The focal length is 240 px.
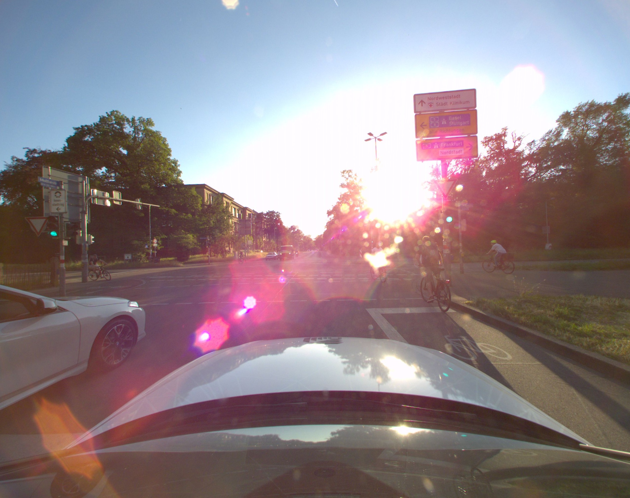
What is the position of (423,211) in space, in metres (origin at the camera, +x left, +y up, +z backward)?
(-20.32, 6.88, -46.07)

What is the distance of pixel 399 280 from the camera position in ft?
35.8

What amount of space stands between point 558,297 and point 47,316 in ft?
29.7

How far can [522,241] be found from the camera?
36289 mm

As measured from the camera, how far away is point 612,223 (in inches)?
1445

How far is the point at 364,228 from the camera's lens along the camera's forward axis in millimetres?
43507

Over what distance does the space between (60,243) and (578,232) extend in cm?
8790

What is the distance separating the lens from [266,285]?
10.3 meters

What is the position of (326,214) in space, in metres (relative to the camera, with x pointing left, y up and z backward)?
(-1.51, 7.50, -54.45)

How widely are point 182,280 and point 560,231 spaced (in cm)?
5057

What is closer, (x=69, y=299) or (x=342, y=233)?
(x=69, y=299)

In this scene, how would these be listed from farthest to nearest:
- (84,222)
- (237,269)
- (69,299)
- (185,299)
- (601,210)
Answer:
1. (601,210)
2. (237,269)
3. (84,222)
4. (185,299)
5. (69,299)

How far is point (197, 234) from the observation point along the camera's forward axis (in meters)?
42.4

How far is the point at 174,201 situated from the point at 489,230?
52.3m

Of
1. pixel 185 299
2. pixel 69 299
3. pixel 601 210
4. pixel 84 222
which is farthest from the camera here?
pixel 601 210

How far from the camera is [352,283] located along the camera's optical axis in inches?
402

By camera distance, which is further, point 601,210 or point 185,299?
point 601,210

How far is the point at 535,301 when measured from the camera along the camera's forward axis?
5295 mm

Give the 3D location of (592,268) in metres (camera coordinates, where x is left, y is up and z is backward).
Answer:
(-13.46, -1.03, -11.61)

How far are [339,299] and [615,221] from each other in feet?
176

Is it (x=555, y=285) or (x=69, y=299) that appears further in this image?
(x=555, y=285)

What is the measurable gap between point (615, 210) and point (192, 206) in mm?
69283

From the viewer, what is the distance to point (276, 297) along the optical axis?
759 centimetres
